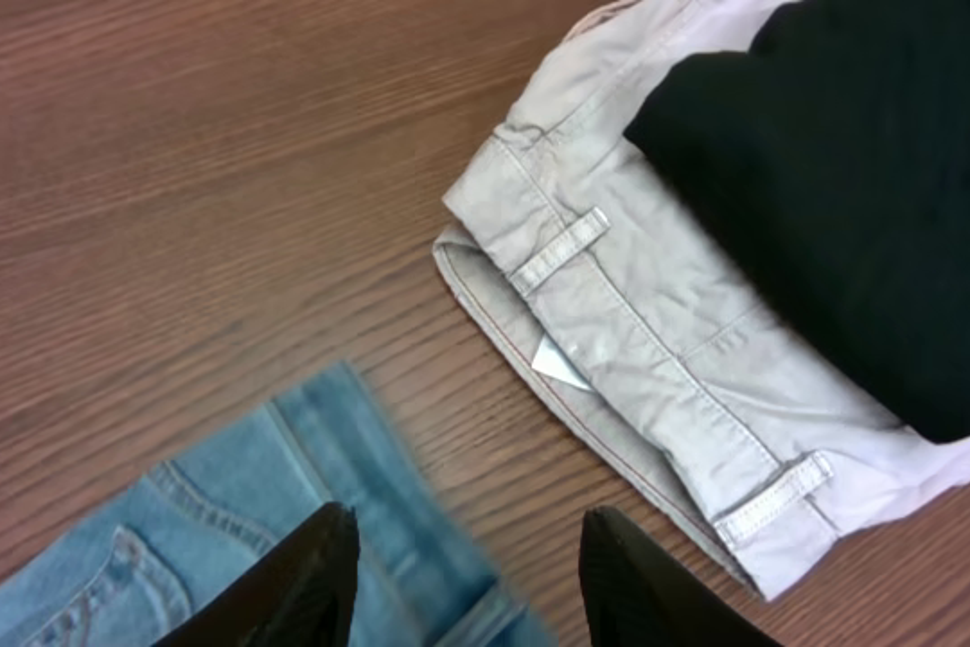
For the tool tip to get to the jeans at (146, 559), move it 14.3 cm to the left, 13.2 cm down and 11.7 cm forward.
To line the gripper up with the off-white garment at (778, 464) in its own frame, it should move 12.9 cm to the right and 8.3 cm down.
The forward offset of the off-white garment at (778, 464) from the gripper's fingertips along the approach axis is 12.3 cm.
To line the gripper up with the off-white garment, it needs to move 12.9 cm to the right.
